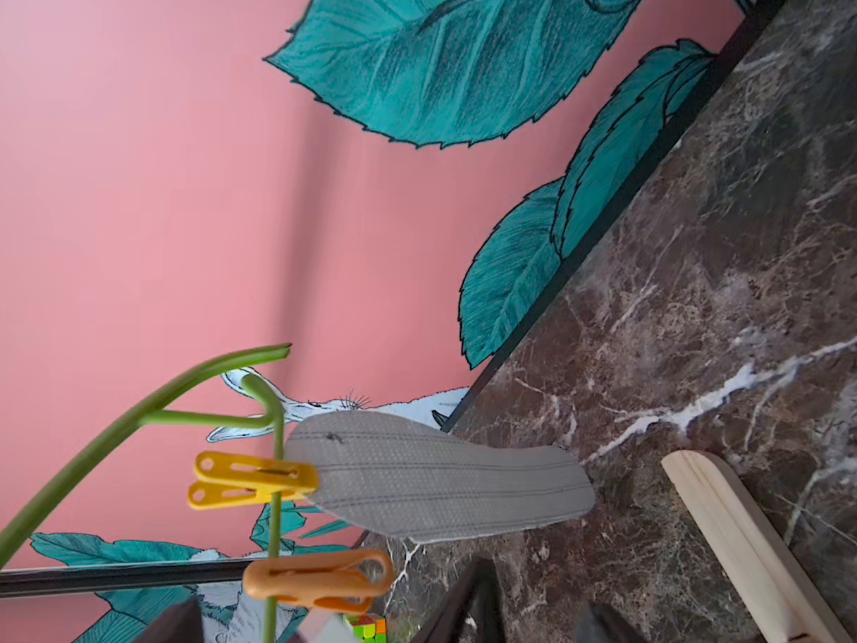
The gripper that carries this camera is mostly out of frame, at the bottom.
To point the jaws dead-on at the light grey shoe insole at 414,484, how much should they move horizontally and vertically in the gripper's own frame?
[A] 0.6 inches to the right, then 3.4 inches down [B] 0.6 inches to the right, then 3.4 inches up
[A]
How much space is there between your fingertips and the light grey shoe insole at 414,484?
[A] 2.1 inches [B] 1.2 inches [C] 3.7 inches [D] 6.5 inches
[D]
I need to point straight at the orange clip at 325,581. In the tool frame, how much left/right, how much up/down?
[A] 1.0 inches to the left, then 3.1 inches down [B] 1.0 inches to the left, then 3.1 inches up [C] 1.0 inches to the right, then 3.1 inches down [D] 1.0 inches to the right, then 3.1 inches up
[A]
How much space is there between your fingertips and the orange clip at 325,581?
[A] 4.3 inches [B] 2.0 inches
[A]
